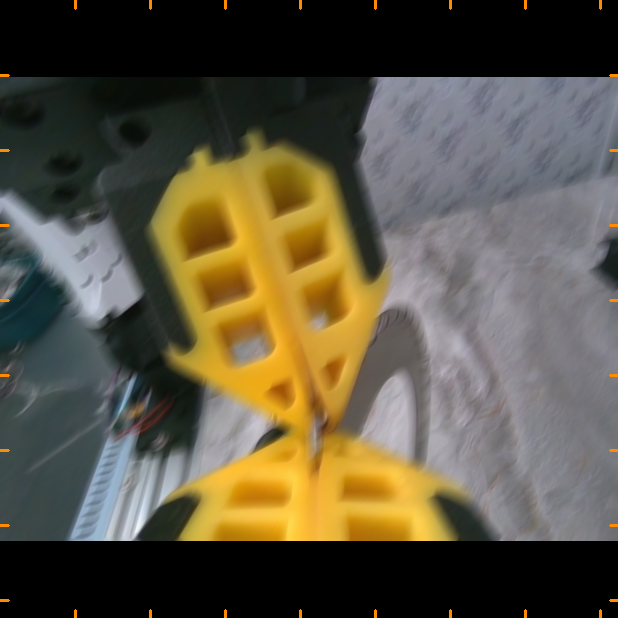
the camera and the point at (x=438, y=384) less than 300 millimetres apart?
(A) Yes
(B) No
B
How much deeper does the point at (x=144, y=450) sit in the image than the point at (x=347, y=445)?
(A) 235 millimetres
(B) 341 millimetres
B
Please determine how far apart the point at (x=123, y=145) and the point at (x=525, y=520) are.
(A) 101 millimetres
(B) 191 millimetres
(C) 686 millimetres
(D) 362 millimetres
D
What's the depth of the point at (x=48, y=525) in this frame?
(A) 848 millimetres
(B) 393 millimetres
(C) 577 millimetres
B
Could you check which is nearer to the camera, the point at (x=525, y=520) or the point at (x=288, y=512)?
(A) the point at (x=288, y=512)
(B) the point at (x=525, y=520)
A
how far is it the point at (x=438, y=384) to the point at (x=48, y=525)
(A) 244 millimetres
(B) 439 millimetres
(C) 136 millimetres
B
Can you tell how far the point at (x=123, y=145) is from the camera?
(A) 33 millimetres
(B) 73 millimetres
B
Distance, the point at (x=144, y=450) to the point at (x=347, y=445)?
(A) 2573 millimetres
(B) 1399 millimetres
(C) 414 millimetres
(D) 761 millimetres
C
